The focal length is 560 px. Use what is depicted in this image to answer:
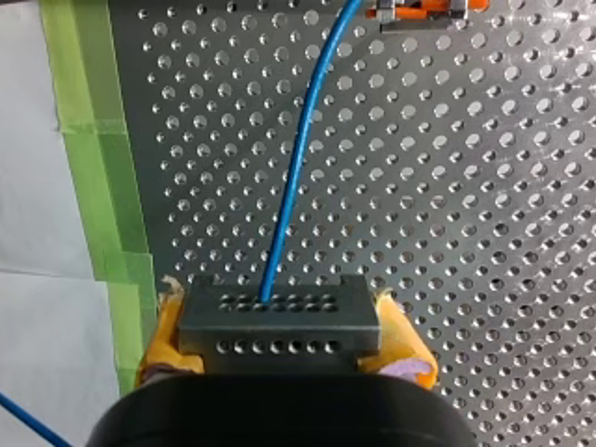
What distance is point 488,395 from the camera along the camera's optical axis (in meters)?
0.427

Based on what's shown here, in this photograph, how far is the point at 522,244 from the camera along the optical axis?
38.5 centimetres

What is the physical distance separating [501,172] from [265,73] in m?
0.167

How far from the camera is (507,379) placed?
0.420 m

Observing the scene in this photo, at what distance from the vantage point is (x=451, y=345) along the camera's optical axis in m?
0.419

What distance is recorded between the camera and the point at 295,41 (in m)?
0.360

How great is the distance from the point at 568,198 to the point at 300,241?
178mm

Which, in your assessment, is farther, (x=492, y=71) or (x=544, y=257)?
(x=544, y=257)

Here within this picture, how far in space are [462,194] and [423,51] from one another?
0.096 metres

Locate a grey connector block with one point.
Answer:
(278, 326)

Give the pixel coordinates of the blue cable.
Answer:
(295, 176)

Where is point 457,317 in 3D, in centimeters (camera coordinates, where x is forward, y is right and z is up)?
(40.9, 11.4, -6.8)

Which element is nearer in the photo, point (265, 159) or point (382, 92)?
point (382, 92)

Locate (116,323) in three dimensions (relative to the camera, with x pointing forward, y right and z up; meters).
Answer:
(0.454, -0.150, -0.082)

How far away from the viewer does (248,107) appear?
1.240 feet

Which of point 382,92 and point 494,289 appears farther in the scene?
point 494,289

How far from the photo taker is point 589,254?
1.248ft

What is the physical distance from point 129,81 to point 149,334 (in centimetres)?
20.2

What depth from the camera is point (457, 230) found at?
387 millimetres
